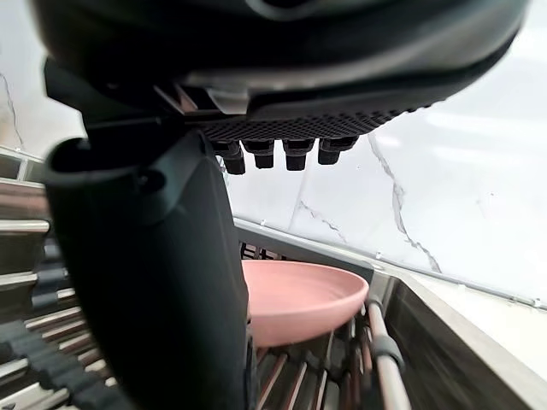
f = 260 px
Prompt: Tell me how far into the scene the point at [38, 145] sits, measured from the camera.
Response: 25.7 in

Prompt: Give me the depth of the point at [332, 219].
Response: 18.0 in

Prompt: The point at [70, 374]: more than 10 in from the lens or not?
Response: no

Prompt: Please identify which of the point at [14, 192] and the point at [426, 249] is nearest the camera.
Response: the point at [14, 192]

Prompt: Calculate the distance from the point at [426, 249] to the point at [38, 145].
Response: 35.7 in

